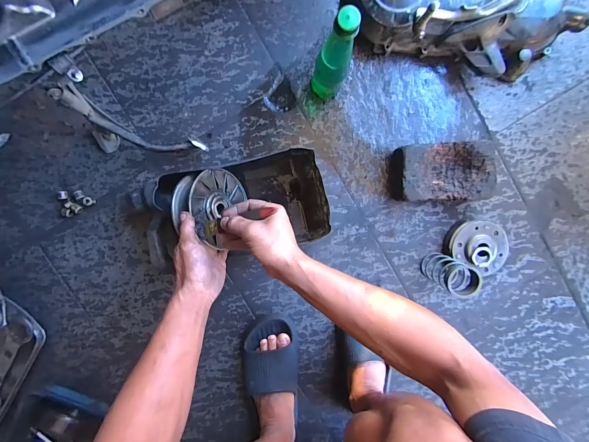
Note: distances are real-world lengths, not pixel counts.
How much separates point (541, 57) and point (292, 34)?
477 mm

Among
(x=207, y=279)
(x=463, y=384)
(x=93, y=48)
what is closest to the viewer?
(x=463, y=384)

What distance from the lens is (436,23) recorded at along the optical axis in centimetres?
49.4

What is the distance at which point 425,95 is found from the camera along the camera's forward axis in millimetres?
558

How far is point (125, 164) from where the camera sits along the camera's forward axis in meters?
0.567

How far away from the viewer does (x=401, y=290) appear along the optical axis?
598 millimetres

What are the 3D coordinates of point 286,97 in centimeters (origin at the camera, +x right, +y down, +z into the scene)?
(-1.5, -24.2, 55.9)

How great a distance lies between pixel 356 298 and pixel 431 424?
5.78 inches

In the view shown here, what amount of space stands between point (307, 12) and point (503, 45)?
1.169ft

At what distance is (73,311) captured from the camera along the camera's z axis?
0.591 meters

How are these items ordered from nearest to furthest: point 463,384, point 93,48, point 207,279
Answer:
point 463,384, point 207,279, point 93,48

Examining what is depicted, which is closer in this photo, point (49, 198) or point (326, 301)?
point (326, 301)

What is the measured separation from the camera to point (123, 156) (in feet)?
1.853

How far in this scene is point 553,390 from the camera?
61.1 centimetres

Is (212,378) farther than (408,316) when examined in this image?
Yes

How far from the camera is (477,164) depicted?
52.6 centimetres

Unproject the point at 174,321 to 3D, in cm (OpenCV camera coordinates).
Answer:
(-15.7, 13.1, 37.4)

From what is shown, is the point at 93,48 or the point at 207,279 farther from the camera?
the point at 93,48

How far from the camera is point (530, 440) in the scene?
0.764 ft

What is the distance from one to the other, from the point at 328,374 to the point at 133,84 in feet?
2.311

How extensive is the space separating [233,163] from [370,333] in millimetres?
399

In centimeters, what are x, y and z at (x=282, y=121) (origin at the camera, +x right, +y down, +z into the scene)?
(-2.3, -19.5, 56.3)

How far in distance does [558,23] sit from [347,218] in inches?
19.38
